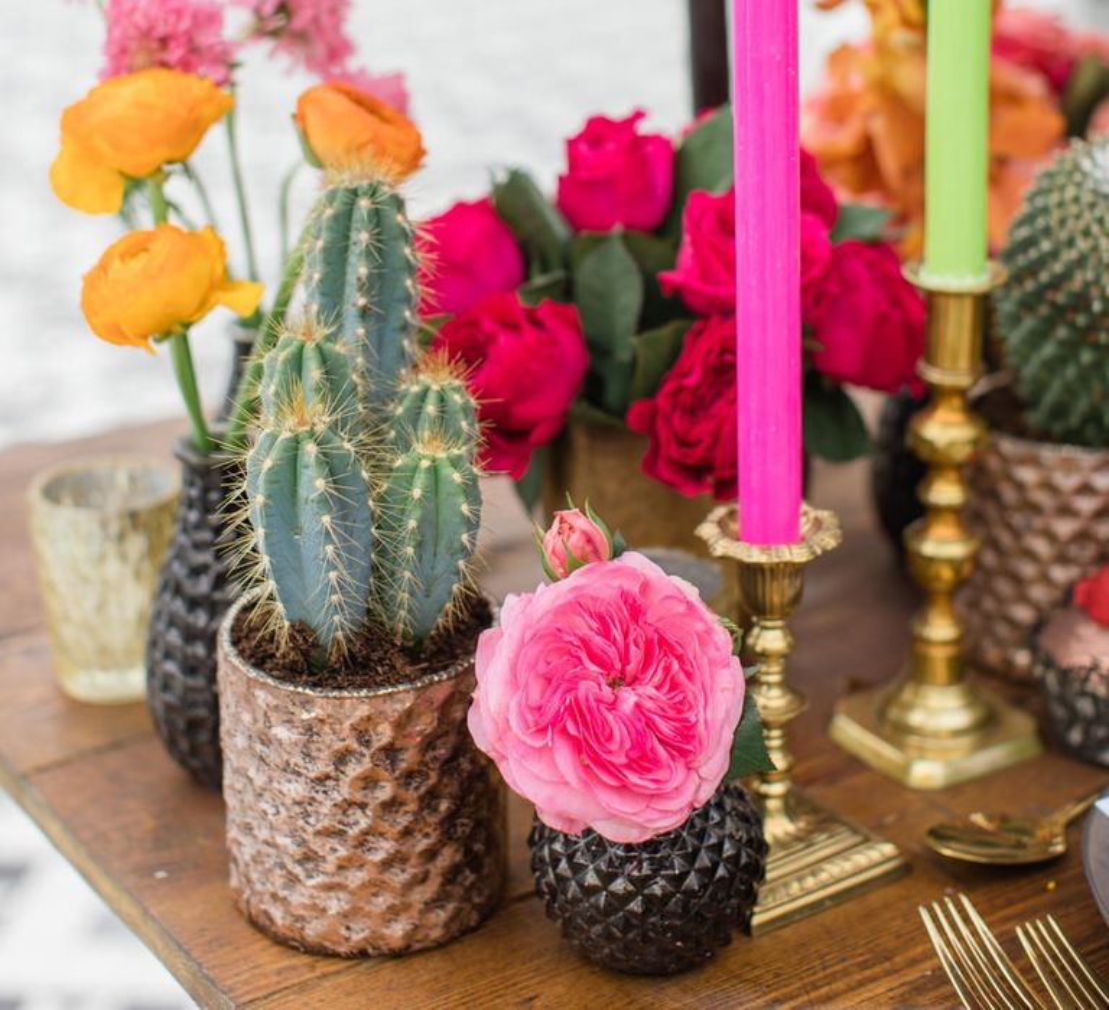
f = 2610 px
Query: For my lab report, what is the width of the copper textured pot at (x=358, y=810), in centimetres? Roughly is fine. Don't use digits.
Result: Ten centimetres.
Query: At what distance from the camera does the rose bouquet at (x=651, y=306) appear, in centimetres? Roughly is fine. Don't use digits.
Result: Ninety-seven centimetres.
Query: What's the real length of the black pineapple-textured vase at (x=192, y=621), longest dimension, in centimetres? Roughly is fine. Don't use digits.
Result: Eleven centimetres.
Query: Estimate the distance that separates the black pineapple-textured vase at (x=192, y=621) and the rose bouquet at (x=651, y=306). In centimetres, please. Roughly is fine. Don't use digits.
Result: Twenty-one centimetres.
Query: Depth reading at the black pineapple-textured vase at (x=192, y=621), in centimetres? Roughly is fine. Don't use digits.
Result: Ninety-one centimetres.
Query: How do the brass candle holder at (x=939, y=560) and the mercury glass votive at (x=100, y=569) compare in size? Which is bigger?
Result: The brass candle holder.
